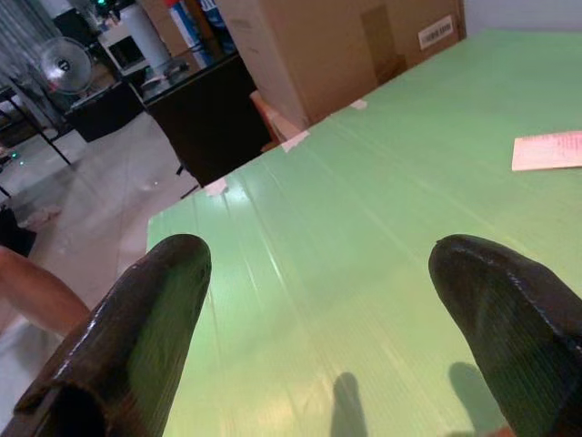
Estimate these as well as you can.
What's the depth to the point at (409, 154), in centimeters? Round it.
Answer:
Approximately 41 cm.
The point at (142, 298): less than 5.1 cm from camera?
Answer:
nope
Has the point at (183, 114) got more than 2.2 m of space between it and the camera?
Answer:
nope
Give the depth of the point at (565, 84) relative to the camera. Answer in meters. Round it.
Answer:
It's 0.40 m away.
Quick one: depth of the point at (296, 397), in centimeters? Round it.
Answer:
I'd say 25 cm.
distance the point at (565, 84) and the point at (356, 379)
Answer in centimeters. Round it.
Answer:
39 cm
